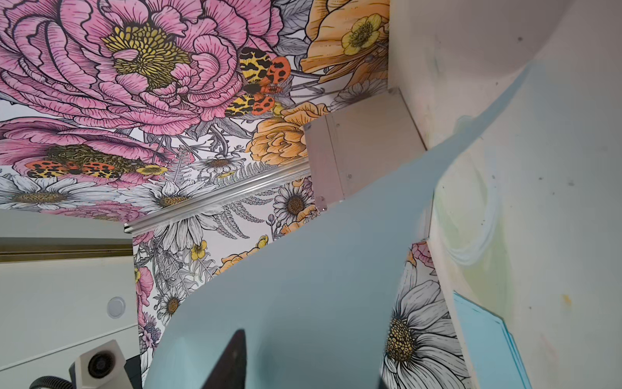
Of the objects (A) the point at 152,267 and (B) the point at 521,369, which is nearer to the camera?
(B) the point at 521,369

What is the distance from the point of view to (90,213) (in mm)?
718

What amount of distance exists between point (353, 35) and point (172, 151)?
399 mm

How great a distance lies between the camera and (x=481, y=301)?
0.32m

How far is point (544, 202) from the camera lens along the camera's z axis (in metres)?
0.15

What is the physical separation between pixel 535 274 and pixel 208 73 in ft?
1.28

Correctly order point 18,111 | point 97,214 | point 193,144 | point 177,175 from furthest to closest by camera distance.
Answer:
point 97,214, point 177,175, point 193,144, point 18,111

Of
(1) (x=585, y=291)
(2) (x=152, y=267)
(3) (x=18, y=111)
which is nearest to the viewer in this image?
(1) (x=585, y=291)

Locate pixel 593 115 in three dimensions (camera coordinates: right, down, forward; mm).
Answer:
(109, -29, 108)

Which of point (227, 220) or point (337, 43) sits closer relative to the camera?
point (337, 43)

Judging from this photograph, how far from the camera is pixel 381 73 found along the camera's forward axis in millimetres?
459

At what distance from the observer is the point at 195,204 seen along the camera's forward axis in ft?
2.72

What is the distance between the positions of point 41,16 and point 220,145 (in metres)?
0.33

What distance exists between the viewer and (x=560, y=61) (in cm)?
11.5

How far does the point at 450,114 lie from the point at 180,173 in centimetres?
59.3

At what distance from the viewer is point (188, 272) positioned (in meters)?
0.83

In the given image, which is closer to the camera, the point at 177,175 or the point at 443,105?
the point at 443,105

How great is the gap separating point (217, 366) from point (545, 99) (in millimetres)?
171

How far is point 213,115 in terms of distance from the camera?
43.9cm

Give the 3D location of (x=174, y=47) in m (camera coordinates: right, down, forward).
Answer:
(-0.164, -0.164, 0.295)

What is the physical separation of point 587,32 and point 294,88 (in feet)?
1.22

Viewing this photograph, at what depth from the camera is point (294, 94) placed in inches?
17.54

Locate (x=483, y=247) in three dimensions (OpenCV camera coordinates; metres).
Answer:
(0.163, 0.047, 0.262)
